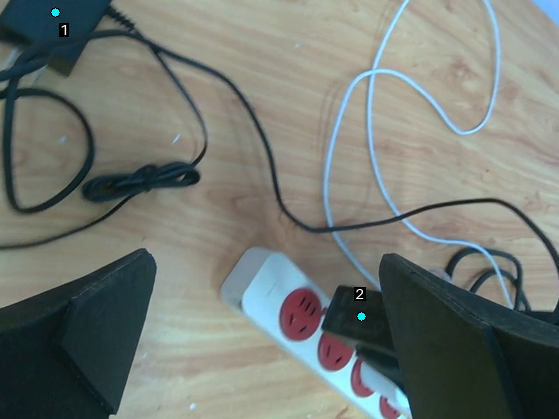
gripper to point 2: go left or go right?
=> right
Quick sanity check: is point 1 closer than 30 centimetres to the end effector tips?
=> yep
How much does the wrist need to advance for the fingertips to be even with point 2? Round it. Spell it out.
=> one centimetre
